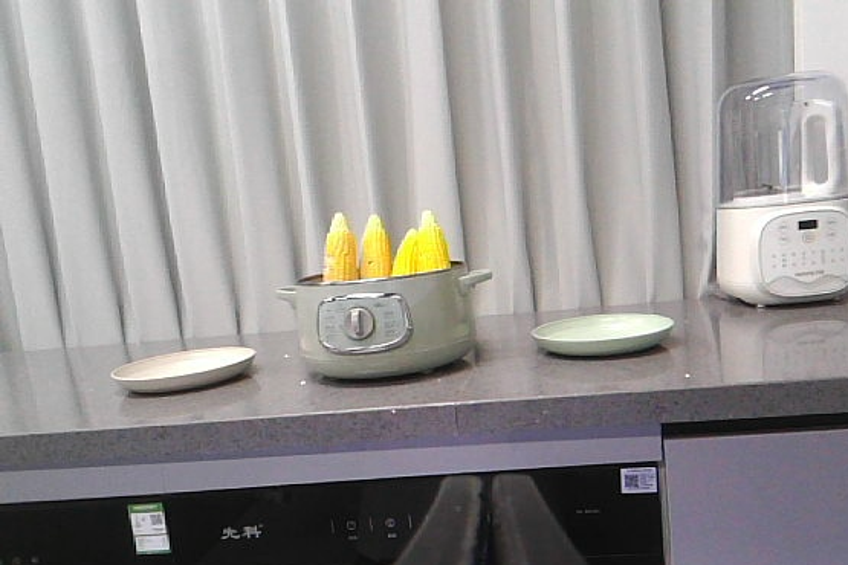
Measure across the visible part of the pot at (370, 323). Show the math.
True size ≈ 23.6 cm
Opposite edges: (298, 330), (470, 315)
Apparent size = √((470 − 298)² + (330 − 315)²) = 173 px
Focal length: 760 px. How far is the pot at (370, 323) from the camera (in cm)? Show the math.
Depth = focal length × true size / apparent size = 760 × 23.6 / 173 = 103.7 cm
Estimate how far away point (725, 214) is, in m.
1.307
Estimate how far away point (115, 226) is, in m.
1.523
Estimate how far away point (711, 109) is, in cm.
135.7
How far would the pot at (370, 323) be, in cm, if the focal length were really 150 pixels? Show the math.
Depth = focal length × true size / apparent size = 150 × 23.6 / 173 = 20.5 cm
